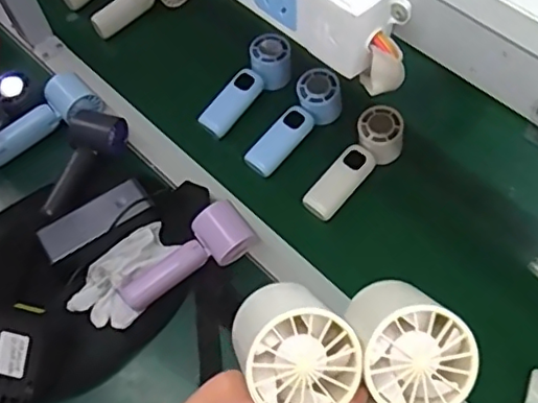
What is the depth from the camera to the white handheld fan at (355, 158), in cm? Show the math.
Edge pixels: (397, 110), (321, 220)
Real size parallel to the image plane ≈ 16.3 cm
Apparent size = √((397 − 321)² + (220 − 110)²) = 134 px
Focal length ≈ 600 px
Depth = focal length × real size / apparent size = 600 × 16.3 / 134 = 73.0 cm
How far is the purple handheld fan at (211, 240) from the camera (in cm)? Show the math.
Edge pixels: (134, 310), (241, 215)
Real size parallel to the image plane ≈ 15.8 cm
Apparent size = √((241 − 134)² + (310 − 215)²) = 143 px
Depth = focal length × real size / apparent size = 600 × 15.8 / 143 = 66.3 cm
